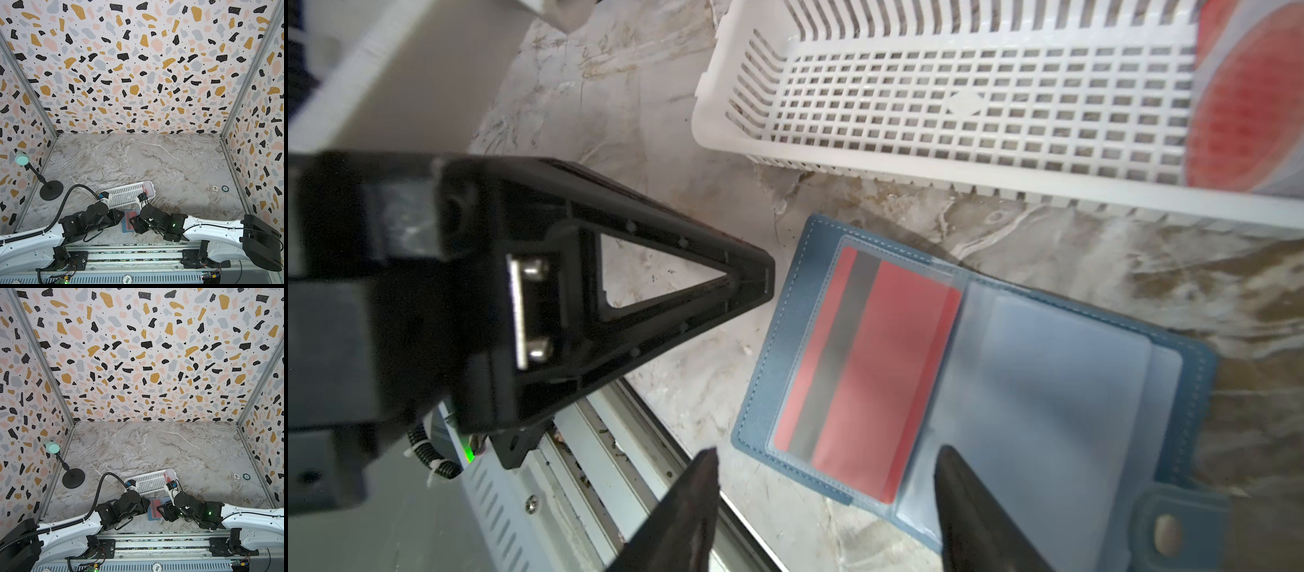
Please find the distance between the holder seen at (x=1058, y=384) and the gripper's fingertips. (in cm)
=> 10 cm
